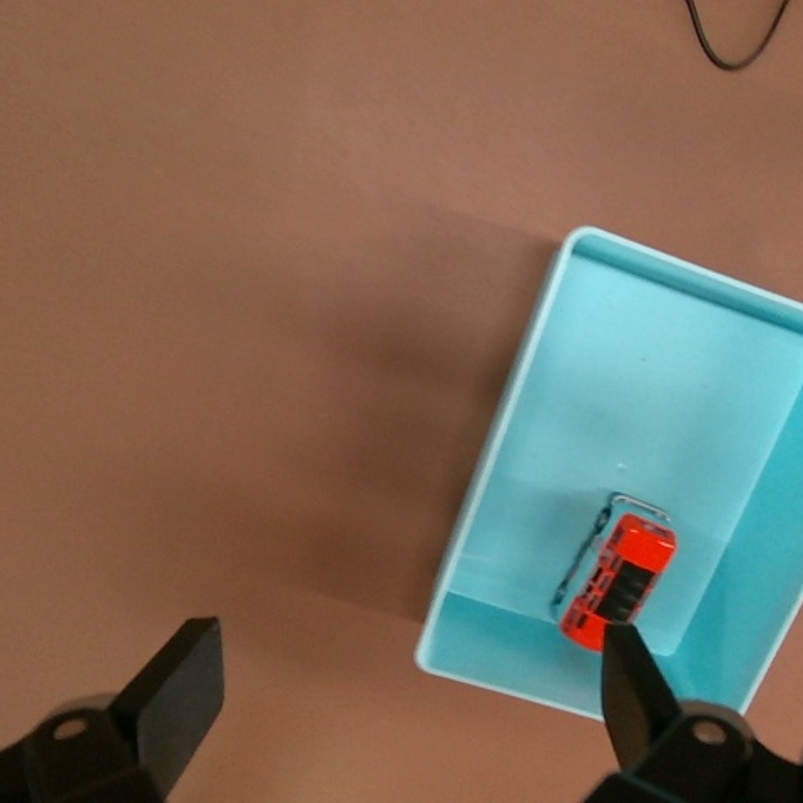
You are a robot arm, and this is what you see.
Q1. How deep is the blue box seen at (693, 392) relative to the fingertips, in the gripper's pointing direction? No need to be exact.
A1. Around 0.35 m

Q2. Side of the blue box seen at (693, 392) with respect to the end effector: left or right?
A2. Right

